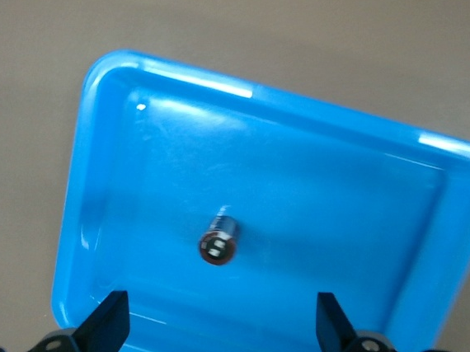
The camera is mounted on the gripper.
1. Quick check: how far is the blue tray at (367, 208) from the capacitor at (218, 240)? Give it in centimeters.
roughly 13.3 cm
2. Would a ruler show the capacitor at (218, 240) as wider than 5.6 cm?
nope
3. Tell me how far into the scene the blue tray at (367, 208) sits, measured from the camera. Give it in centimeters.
roughly 28.0 cm
